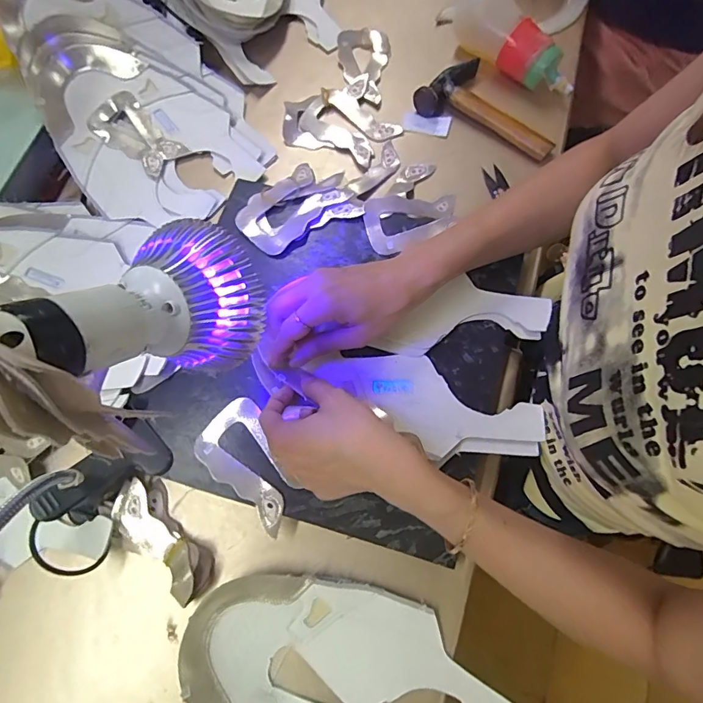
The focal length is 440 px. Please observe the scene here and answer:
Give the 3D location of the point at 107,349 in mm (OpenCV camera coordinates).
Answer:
(-106, -1, 191)

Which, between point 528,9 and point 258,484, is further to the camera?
point 528,9

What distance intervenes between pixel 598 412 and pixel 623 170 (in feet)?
0.49

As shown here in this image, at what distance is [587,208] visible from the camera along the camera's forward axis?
0.28 m

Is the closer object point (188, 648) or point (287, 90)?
point (188, 648)

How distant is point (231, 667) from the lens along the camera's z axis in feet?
1.15

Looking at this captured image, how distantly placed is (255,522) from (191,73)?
0.50 m

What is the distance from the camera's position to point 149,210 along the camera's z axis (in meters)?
0.48

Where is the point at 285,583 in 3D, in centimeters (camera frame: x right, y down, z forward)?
(-5.3, 18.8, 36.0)

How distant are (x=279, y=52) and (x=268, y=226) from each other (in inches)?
10.42

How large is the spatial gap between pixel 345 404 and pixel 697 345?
0.21 m

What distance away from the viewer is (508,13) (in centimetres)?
48.3

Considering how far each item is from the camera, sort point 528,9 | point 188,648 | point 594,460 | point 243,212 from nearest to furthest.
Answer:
point 594,460, point 188,648, point 243,212, point 528,9

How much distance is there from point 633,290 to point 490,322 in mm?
183

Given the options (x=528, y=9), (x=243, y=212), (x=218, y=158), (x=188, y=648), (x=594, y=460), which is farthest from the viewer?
(x=528, y=9)

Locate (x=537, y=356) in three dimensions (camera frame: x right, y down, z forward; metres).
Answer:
(0.171, 0.005, 0.405)

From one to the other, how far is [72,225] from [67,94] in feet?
0.52

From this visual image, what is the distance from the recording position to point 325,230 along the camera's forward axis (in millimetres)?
446

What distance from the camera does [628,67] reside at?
2.187 feet

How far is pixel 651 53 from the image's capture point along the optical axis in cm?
65.2

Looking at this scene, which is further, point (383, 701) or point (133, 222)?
point (133, 222)

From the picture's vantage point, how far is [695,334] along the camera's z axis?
7.47 inches

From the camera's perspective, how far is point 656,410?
201 millimetres
